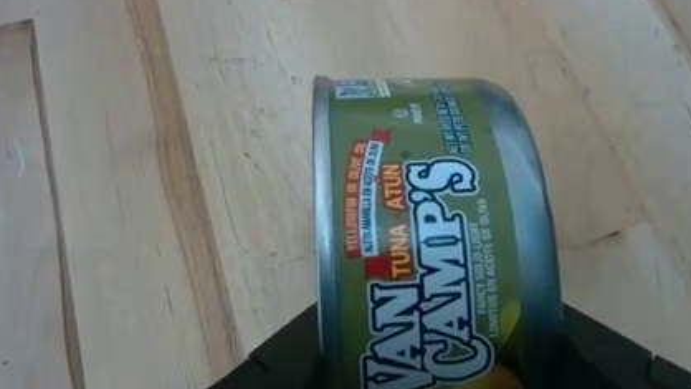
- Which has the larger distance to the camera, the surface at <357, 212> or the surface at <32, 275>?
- the surface at <32, 275>
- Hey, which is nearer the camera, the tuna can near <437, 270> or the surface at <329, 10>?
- the tuna can near <437, 270>
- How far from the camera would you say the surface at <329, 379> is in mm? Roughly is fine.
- roughly 75mm
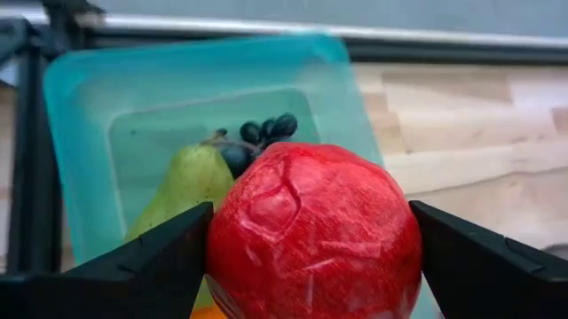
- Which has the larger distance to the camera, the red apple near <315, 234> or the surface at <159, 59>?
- the surface at <159, 59>
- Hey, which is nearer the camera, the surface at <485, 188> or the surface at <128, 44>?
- the surface at <128, 44>
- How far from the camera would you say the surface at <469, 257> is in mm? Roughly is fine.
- roughly 75mm
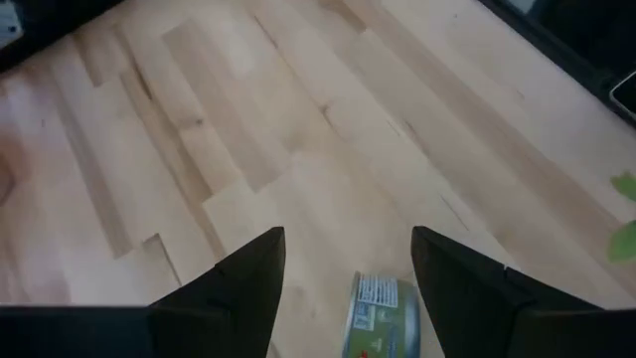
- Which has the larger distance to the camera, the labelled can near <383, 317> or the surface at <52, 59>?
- the surface at <52, 59>
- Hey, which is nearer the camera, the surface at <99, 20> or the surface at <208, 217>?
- the surface at <208, 217>
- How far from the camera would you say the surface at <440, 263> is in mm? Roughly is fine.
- roughly 85mm
